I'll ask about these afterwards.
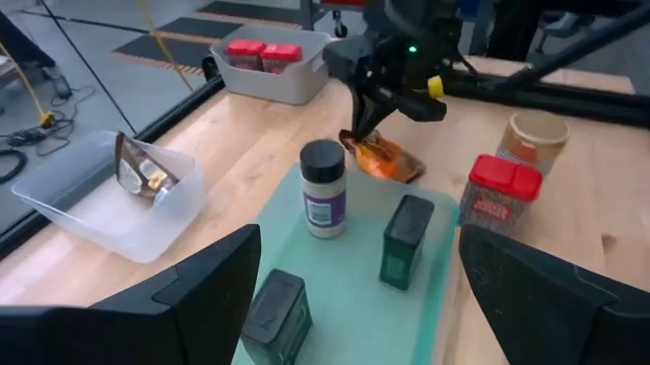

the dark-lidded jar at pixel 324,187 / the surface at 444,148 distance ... 25.2 cm
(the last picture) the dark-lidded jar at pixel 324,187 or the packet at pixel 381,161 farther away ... the packet
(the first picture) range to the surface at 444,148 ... 49.3 cm
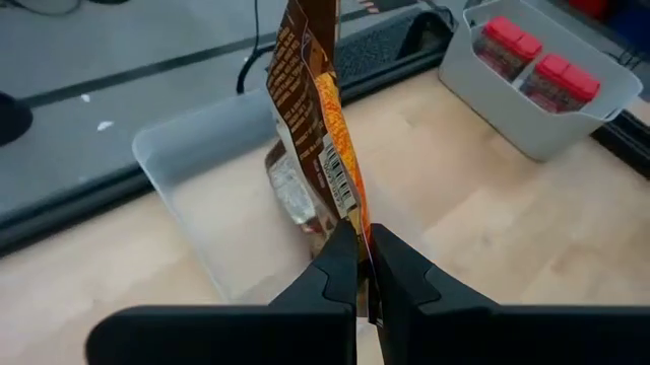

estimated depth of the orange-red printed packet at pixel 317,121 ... 11.8 cm
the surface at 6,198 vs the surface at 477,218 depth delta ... 75.1 cm
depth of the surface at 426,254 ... 28.5 cm
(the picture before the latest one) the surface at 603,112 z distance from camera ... 51.9 cm
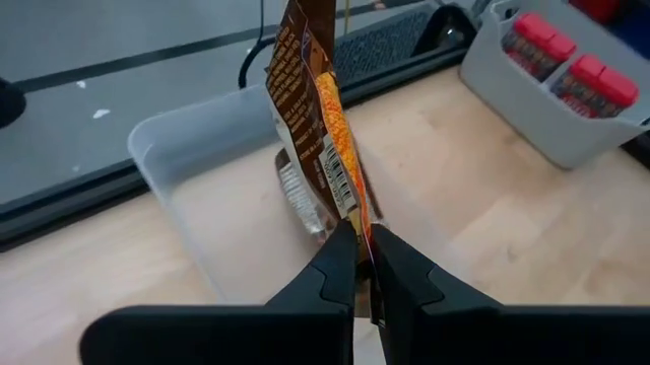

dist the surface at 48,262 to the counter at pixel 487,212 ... 33.3 cm
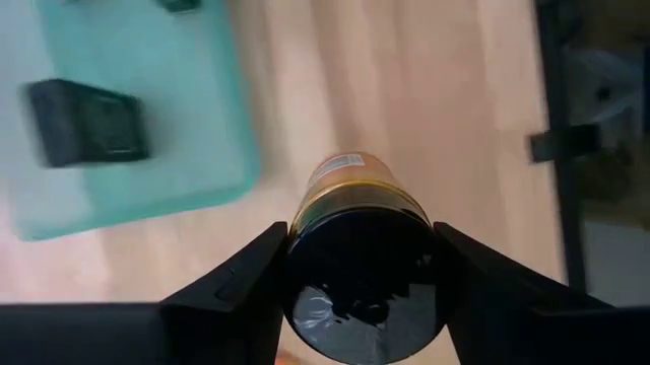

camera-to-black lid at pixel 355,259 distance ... 7.7 cm
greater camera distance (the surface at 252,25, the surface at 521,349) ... the surface at 252,25
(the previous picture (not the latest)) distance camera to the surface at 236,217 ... 24.0 cm
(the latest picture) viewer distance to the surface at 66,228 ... 31.2 cm
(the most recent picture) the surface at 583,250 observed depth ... 28.9 cm
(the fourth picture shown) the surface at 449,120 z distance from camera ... 28.5 cm
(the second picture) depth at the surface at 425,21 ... 45.9 cm
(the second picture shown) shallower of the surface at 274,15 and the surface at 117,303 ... the surface at 117,303
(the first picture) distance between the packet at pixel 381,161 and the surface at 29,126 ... 266.4 cm
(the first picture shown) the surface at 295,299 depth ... 24.7 cm
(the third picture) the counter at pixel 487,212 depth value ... 29.9 cm
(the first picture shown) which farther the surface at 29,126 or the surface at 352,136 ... the surface at 29,126
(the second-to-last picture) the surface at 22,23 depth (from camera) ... 138.3 cm
